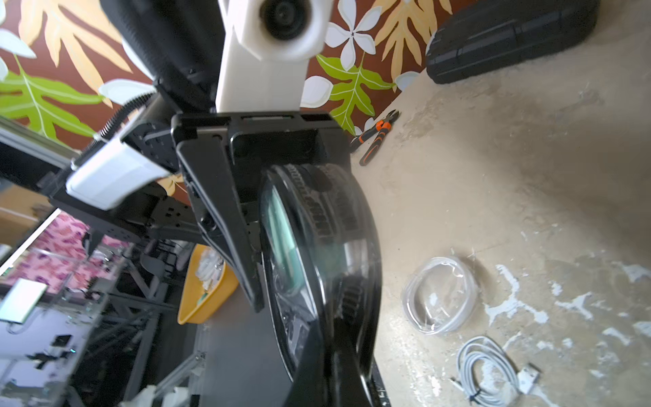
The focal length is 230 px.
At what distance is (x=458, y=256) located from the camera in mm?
346

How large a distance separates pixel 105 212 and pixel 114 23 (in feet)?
0.934

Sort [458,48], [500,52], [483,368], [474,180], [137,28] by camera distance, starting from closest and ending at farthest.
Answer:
[137,28] < [483,368] < [474,180] < [500,52] < [458,48]

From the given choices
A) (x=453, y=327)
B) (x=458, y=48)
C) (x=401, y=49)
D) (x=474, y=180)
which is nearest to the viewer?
(x=453, y=327)

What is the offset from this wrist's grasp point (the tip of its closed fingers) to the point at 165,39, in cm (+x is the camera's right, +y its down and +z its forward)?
(-10.5, -15.1, 5.6)

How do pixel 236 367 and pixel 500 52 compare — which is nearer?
pixel 500 52

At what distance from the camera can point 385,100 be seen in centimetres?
67.9

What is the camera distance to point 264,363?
0.518 meters

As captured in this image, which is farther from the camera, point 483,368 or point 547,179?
point 547,179

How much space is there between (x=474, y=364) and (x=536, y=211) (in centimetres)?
20.1

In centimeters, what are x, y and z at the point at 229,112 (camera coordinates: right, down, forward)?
(-5.9, -5.3, 14.3)

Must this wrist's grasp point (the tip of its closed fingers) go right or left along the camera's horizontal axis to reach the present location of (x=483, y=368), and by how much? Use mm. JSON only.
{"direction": "right", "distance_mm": 191}

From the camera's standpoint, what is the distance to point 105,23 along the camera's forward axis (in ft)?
1.420

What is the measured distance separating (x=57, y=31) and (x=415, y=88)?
2.453 ft

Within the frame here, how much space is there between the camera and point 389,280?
0.405 metres

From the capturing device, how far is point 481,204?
355 mm

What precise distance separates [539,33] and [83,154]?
2.157ft

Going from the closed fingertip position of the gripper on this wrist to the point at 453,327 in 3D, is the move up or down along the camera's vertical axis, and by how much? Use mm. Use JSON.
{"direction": "down", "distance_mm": 107}

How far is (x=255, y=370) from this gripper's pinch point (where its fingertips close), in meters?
0.555

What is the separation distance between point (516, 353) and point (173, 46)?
0.427m

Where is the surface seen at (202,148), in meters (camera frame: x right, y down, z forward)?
(-0.062, -0.026, 0.116)

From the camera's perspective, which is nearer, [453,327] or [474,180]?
[453,327]

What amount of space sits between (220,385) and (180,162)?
0.688 metres

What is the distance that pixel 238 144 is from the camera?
12.8 centimetres

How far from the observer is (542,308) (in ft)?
0.859

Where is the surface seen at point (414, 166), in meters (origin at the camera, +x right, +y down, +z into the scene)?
(0.190, -0.070, 0.477)

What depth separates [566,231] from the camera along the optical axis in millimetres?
275
